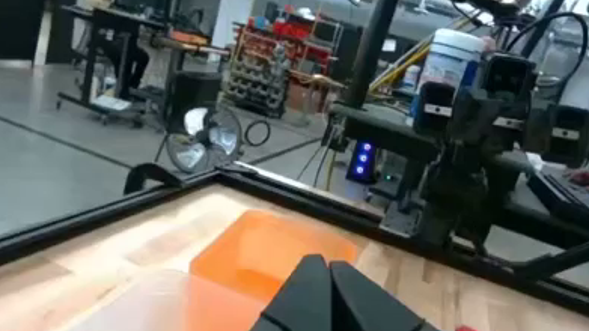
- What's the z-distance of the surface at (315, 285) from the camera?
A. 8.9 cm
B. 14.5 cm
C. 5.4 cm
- A
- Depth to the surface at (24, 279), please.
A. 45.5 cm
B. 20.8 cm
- A
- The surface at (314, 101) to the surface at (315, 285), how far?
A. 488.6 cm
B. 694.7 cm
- A
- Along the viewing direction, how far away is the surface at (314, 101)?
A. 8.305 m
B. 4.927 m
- B
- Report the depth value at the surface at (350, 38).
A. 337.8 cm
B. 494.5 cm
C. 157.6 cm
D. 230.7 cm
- B
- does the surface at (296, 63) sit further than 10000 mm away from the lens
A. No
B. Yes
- A
